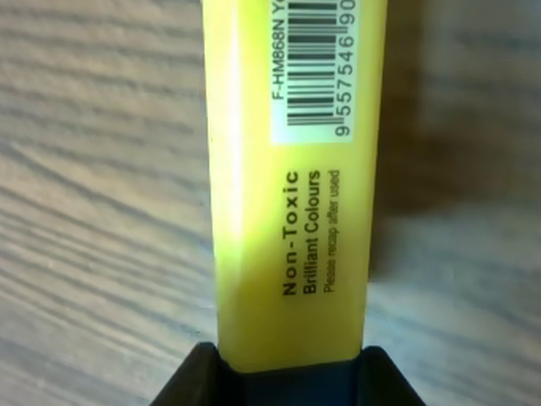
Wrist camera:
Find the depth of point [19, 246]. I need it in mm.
approximately 161 mm
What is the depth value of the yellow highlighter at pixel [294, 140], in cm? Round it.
approximately 7 cm
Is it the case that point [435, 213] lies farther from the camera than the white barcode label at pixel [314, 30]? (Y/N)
Y
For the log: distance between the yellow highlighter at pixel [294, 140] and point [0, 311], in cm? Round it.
approximately 14 cm
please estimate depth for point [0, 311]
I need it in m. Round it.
approximately 0.18 m
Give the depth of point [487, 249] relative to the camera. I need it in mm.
approximately 114 mm
